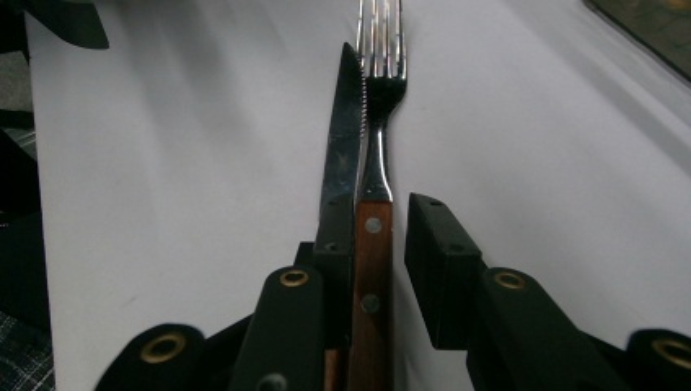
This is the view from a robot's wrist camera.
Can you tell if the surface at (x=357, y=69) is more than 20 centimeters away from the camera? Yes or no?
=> no
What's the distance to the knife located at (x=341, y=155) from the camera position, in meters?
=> approx. 0.144 meters
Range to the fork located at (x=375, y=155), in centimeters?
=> approx. 14.2 centimeters
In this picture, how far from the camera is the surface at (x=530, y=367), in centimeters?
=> approx. 4.7 centimeters
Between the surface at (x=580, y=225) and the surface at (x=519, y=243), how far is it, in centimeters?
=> approx. 2.3 centimeters
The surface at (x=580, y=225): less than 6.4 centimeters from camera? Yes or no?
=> no
